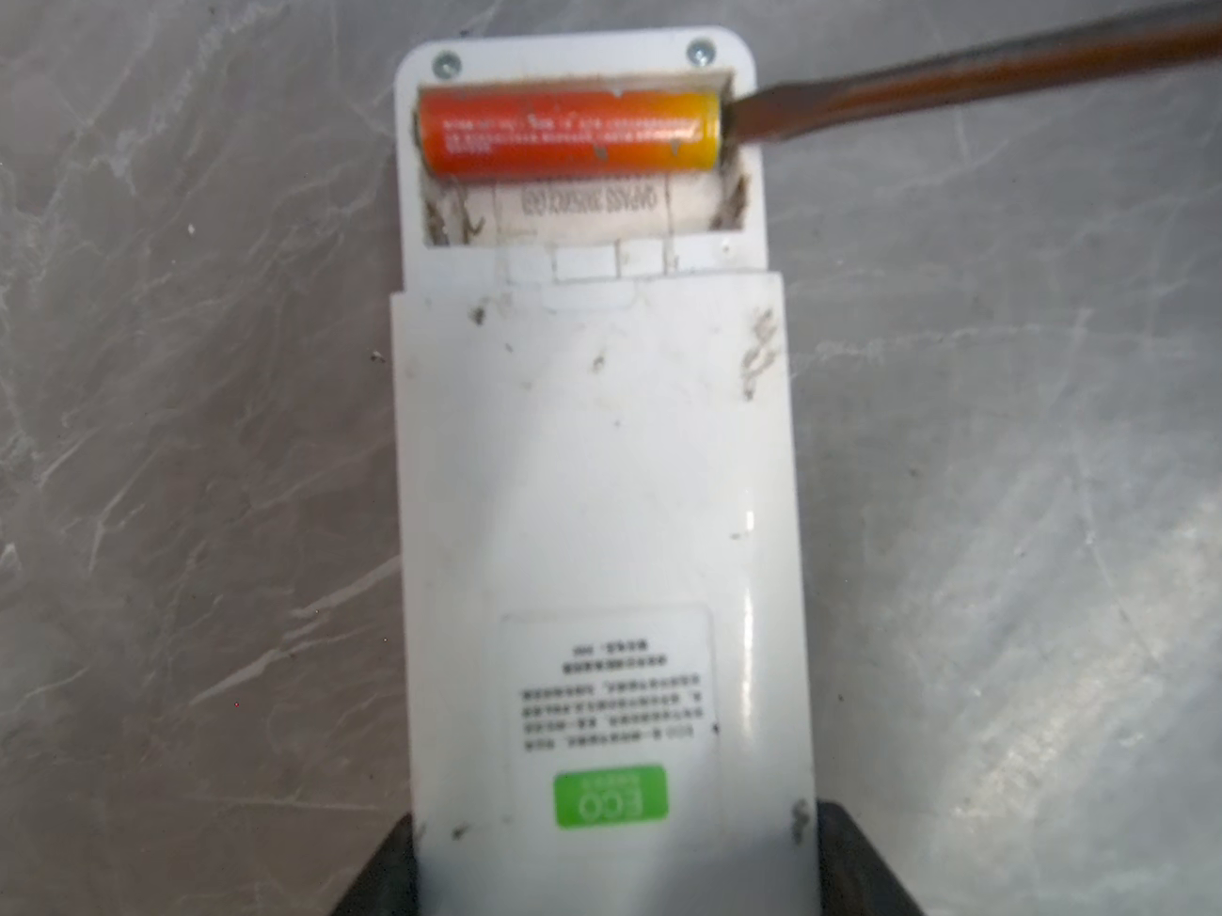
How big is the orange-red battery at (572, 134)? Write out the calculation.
True size: about 4.3 cm
Edges: (418, 134), (720, 134)
Size in pixels = 720 - 418 = 302 px
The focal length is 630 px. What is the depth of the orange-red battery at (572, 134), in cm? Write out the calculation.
Distance from the camera = focal length * true size / size in pixels = 630 * 4.3 / 302 = 9.0 cm
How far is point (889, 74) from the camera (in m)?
0.10
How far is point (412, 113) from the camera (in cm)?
9.1
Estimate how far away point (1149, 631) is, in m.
0.10
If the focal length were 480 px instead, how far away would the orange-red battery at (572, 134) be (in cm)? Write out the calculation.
Distance from the camera = focal length * true size / size in pixels = 480 * 4.3 / 302 = 6.8 cm
